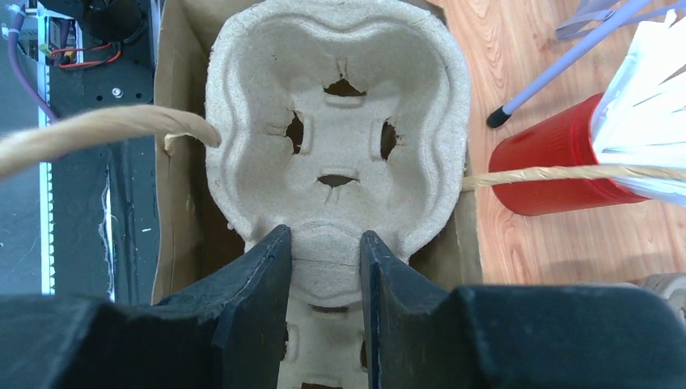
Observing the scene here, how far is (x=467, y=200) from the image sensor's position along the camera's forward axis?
5.52 inches

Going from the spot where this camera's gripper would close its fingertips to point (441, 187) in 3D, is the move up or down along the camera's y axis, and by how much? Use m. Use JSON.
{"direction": "up", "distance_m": 0.020}

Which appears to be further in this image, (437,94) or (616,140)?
(616,140)

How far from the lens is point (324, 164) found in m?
0.17

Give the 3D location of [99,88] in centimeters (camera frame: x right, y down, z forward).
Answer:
(-26.6, -11.5, 38.0)

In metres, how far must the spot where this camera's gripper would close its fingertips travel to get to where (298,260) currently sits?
0.02

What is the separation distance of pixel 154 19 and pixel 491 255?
0.49 meters

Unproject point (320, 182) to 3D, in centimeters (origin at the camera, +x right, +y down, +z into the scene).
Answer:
(-0.9, -0.5, 17.2)

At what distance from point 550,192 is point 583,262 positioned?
0.510 ft

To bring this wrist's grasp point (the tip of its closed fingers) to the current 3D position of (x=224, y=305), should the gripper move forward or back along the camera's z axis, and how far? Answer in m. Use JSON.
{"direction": "back", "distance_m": 0.081}

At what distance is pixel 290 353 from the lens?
176mm

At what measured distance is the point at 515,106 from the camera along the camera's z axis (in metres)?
0.41

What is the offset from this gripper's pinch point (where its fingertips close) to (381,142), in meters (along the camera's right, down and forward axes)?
(0.027, -0.043, 0.024)

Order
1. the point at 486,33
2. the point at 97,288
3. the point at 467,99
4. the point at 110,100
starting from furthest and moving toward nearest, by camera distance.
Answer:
the point at 486,33, the point at 110,100, the point at 97,288, the point at 467,99

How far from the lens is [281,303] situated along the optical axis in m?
0.13

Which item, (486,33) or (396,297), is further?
(486,33)

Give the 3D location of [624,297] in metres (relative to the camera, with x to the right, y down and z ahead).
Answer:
(0.028, 0.010, 0.034)

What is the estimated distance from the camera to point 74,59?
0.38 meters

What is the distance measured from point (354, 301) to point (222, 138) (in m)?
0.09

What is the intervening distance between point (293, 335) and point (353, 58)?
13.3cm

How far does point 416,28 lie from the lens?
128 mm

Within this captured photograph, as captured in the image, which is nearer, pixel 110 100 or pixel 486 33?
pixel 110 100

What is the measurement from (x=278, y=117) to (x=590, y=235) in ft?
1.51

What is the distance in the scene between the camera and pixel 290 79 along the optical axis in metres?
0.16

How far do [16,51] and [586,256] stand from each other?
708 mm

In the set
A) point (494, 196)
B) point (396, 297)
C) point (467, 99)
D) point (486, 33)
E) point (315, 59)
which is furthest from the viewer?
point (486, 33)

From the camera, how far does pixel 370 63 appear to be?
148mm
